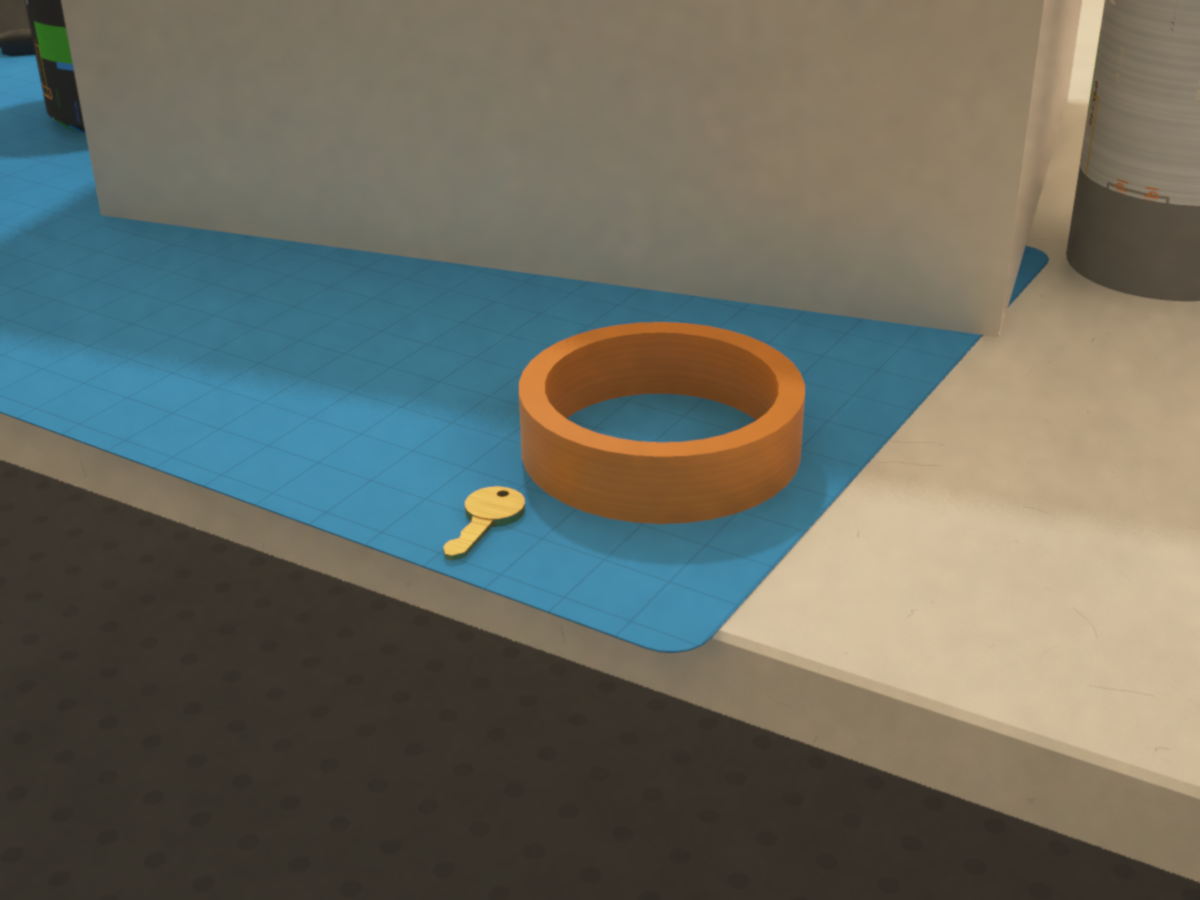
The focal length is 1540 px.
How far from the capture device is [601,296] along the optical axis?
2.019 ft

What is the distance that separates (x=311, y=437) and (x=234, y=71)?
0.20 metres

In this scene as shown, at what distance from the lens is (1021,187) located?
1.849 ft

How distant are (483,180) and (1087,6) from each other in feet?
1.81

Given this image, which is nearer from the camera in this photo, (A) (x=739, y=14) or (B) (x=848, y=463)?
(B) (x=848, y=463)

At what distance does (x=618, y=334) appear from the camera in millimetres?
531

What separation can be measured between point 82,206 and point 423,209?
17.9cm

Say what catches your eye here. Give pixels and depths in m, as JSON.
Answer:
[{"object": "key", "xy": [485, 517], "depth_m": 0.470}]

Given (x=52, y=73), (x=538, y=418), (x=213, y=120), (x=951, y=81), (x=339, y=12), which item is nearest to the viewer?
(x=538, y=418)

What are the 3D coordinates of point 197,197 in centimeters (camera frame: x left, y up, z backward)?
(17.7, 11.1, -67.4)

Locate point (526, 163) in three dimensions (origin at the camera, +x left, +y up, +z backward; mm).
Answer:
(29, 114, -612)

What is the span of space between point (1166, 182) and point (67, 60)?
1.725 feet

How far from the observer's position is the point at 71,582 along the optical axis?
4.961ft

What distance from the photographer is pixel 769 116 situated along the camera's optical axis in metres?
0.57

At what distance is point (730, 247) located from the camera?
1.967 ft

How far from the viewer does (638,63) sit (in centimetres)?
57.6

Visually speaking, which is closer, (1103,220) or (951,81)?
(951,81)

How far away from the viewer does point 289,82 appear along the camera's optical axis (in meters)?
0.63
